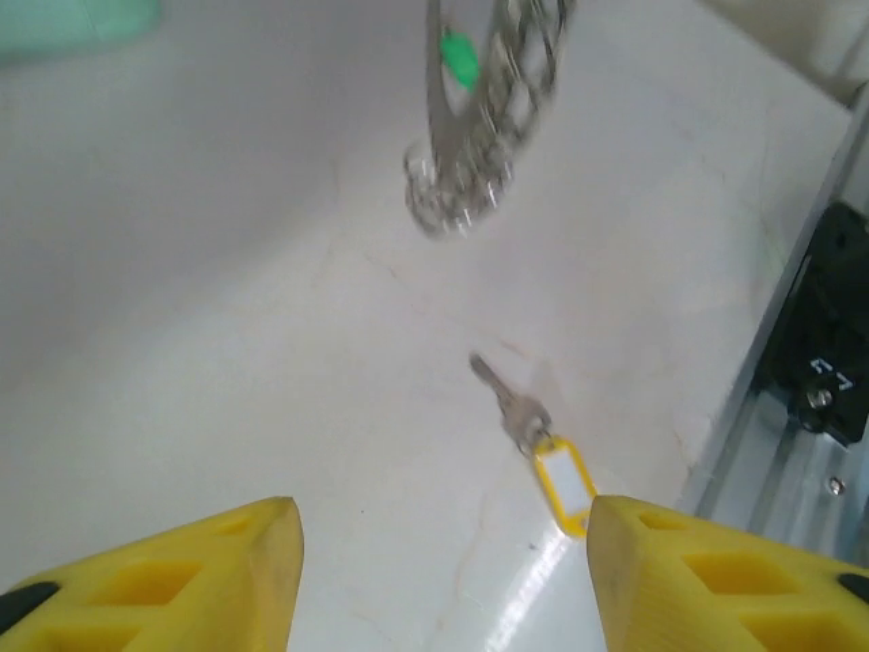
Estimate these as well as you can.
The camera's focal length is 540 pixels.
To approach the yellow key located at (543, 442) from the side away from the black block located at (828, 333), do I come in from the left or right, in the camera view?
Answer: left
Because of the black block located at (828, 333), which side of the frame is the risky lane, right or left?
Answer: right
Tearing strips off a print of this image starting at its bottom, which of the green key located at (459, 57) or the black block located at (828, 333) is torn away first?
Answer: the black block
